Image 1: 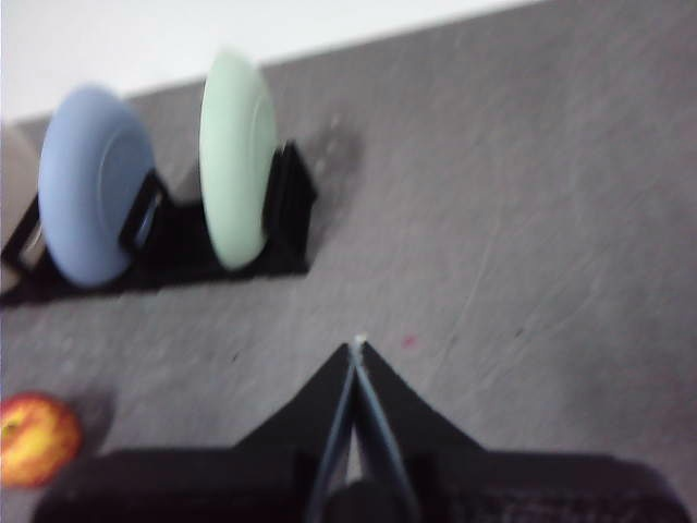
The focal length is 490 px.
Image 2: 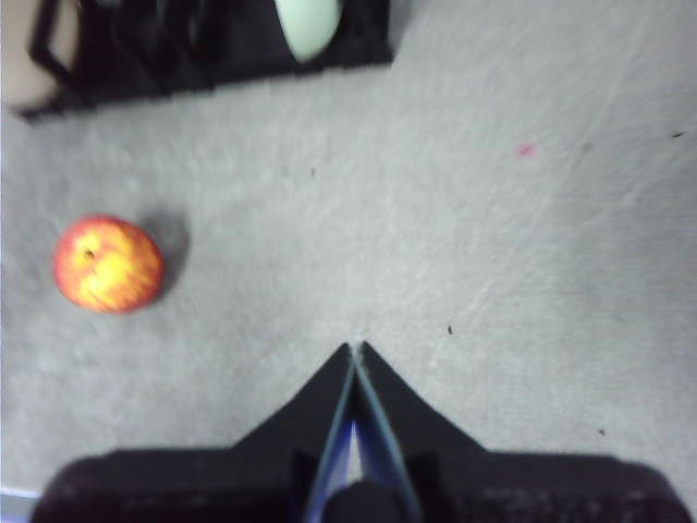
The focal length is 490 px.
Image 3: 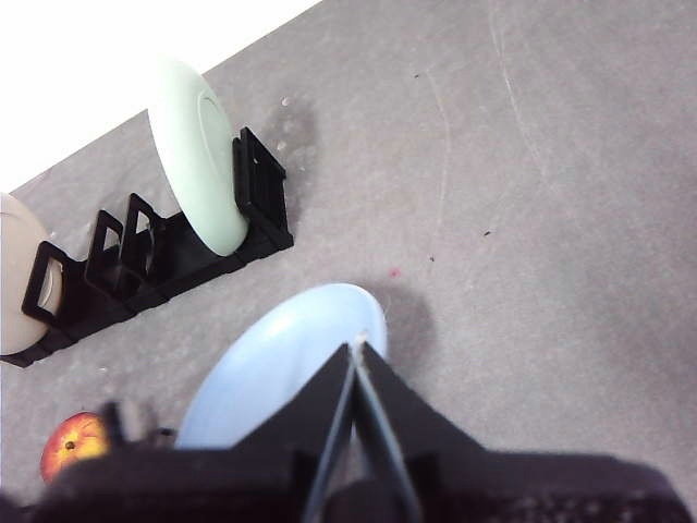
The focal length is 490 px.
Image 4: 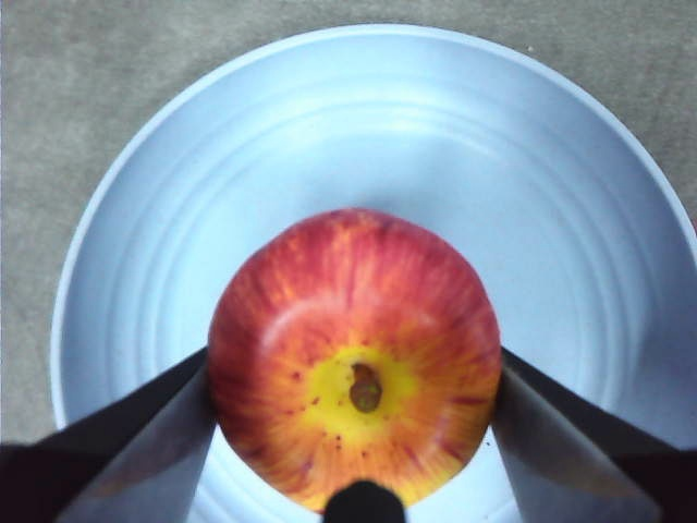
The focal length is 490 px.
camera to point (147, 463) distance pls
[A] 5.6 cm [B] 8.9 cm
[B] 8.9 cm
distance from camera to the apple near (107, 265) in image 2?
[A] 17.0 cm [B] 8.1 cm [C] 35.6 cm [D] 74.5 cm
[C] 35.6 cm
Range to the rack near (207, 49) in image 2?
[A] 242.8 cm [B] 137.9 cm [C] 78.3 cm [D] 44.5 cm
[D] 44.5 cm
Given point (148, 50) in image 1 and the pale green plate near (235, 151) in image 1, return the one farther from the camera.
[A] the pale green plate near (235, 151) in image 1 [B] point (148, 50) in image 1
[B] point (148, 50) in image 1
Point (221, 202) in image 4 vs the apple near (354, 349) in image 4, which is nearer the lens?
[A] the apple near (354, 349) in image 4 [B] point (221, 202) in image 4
[A] the apple near (354, 349) in image 4
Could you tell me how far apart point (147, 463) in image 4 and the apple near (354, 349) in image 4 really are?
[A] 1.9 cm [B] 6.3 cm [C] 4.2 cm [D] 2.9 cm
[C] 4.2 cm
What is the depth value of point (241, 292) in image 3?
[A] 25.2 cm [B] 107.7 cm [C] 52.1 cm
[C] 52.1 cm
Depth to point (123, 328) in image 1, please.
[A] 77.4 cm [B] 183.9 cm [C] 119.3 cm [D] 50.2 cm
[D] 50.2 cm
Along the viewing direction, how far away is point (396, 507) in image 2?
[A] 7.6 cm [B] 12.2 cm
[A] 7.6 cm
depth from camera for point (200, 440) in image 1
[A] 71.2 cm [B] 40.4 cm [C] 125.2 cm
[B] 40.4 cm
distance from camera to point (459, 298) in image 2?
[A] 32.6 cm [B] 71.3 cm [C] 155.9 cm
[A] 32.6 cm
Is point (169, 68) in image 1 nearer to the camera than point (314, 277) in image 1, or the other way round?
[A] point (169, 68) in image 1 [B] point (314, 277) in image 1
[B] point (314, 277) in image 1
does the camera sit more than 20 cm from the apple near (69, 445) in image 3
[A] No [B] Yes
[B] Yes
